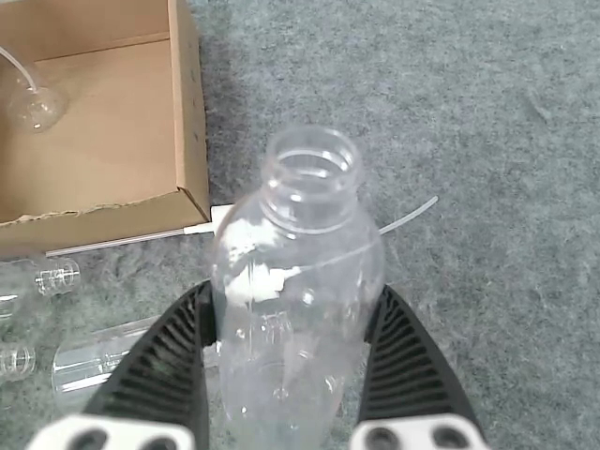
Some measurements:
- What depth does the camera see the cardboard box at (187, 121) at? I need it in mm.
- 236 millimeters
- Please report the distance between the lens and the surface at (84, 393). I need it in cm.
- 23.4 centimeters
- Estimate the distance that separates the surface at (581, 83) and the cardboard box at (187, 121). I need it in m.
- 0.266 meters
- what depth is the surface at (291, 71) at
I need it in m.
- 0.312 meters
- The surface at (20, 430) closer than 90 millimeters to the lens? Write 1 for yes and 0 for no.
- 0
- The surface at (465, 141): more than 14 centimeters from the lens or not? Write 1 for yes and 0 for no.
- 1
